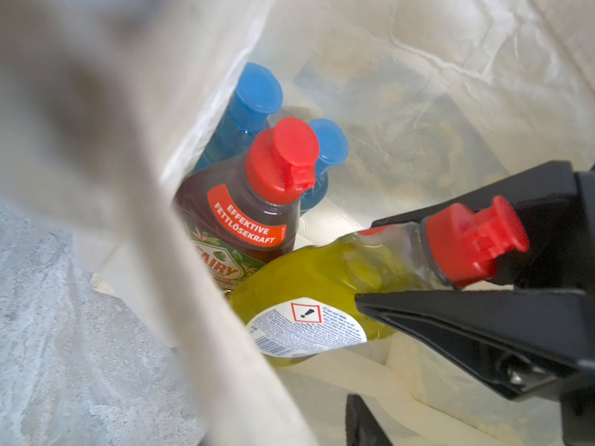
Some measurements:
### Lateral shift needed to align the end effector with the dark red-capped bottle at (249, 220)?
left 2.3 centimeters

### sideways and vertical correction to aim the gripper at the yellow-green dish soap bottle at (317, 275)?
right 1.1 centimeters and up 1.3 centimeters

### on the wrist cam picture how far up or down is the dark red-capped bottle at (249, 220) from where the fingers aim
up 3.8 centimeters

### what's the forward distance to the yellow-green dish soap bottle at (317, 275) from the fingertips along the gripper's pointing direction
about 5.8 centimeters

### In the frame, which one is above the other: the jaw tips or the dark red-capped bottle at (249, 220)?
the dark red-capped bottle at (249, 220)

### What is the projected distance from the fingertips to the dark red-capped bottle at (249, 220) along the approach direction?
about 6.7 centimeters

